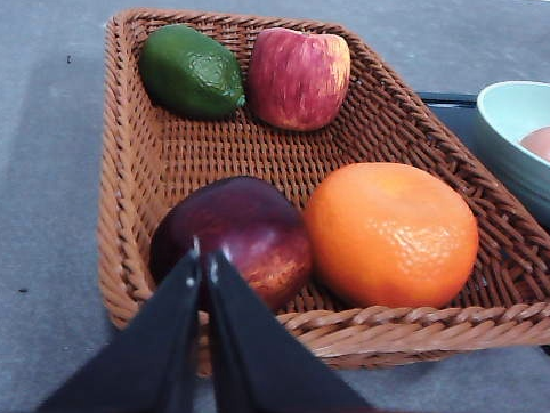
Prompt: If only the right half of the picture were kept, would the part of the brown woven wicker basket at x=160, y=155 be cropped out?
Response: yes

Prompt: Would cropping away the left half of the photo leave the egg at x=542, y=140 in it?
Response: yes

Prompt: If the gripper were directly over the apple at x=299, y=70 but should be over the egg at x=542, y=140, which way should it shift to correct the error, right or left?
Response: right

Prompt: Someone directly in front of the camera, looking back at it, wants to face the bowl at x=515, y=108. Should they turn left or right?
Response: left

